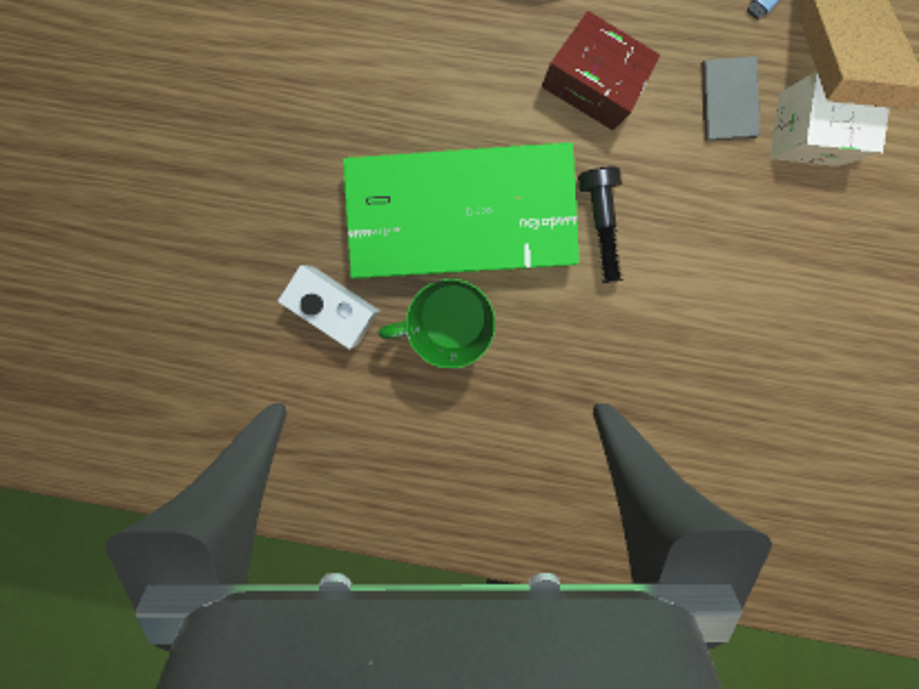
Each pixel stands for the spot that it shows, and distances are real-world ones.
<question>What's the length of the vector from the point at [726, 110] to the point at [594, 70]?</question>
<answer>About 13 cm</answer>
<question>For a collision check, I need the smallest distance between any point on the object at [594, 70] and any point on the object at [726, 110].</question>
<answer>About 4 cm</answer>
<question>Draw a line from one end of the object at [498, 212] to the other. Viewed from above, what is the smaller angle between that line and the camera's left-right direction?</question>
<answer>About 3 deg</answer>
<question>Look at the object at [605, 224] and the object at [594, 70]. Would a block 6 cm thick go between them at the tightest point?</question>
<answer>No</answer>
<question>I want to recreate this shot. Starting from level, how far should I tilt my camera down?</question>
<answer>About 84 deg</answer>
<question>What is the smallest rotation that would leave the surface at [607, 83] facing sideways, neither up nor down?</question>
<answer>About 55 deg</answer>
